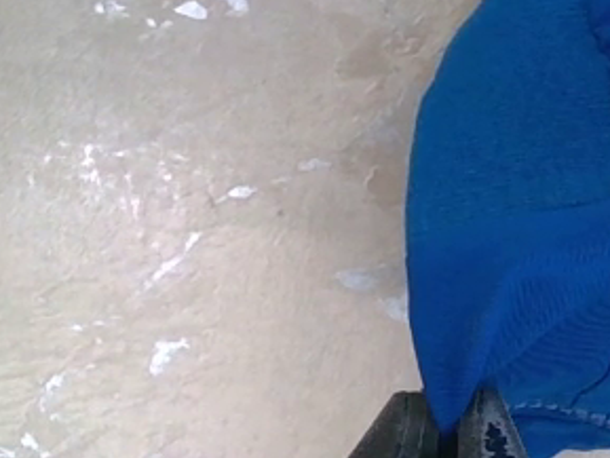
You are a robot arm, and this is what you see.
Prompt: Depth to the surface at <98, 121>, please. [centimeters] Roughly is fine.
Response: 27 cm.

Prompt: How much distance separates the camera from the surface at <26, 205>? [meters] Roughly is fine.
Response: 0.27 m.

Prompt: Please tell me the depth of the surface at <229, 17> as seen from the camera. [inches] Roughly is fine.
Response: 11 in.

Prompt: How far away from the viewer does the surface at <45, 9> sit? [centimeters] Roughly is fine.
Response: 27 cm.

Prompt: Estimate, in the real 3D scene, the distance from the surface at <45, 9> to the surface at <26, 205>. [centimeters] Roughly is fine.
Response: 5 cm.

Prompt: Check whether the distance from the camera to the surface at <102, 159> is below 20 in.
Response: Yes.

